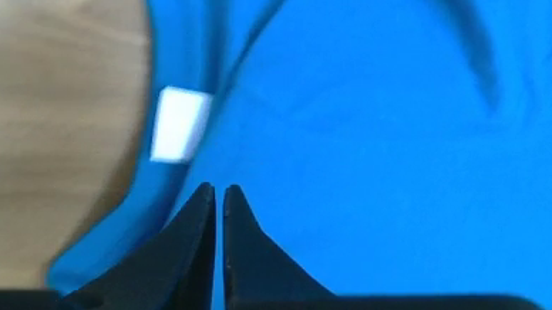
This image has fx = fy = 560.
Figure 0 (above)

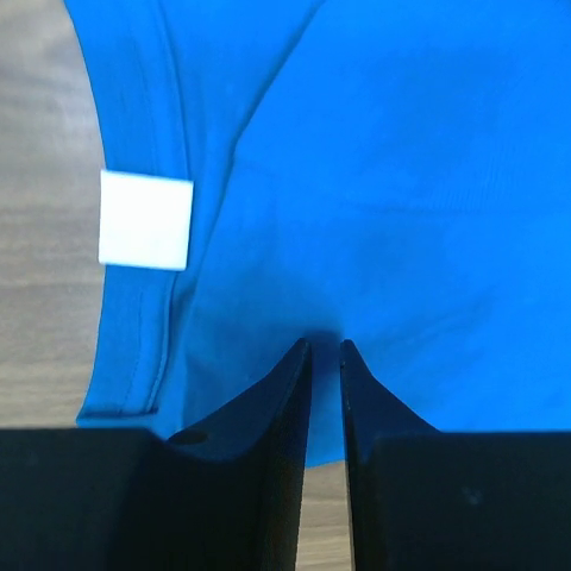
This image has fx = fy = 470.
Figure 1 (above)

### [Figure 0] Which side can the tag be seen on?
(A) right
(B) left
B

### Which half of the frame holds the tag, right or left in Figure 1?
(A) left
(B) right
A

